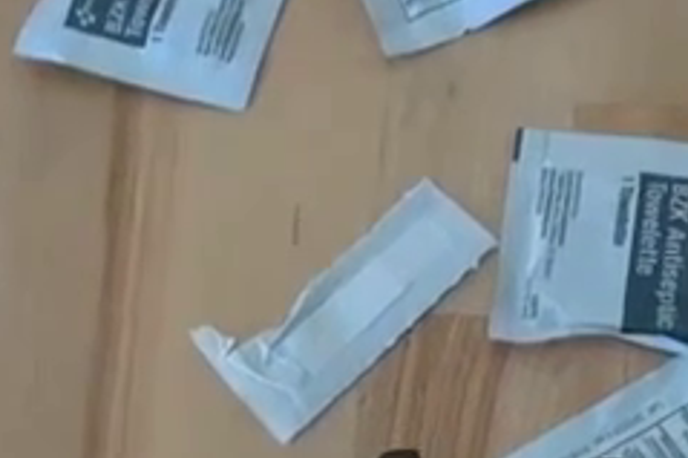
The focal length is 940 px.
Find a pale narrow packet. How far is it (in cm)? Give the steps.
Position in the image: (297, 364)
Opposite edges: (236, 390), (454, 202)
Span in pixels = √((454 − 236)² + (390 − 202)²) = 288 px
Actual span ≈ 6.0 cm
Distance from the camera = focal length × actual span / span in pixels = 940 × 6.0 / 288 = 19.6 cm
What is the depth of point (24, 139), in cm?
21.2
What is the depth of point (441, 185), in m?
0.200
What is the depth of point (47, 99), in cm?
21.4
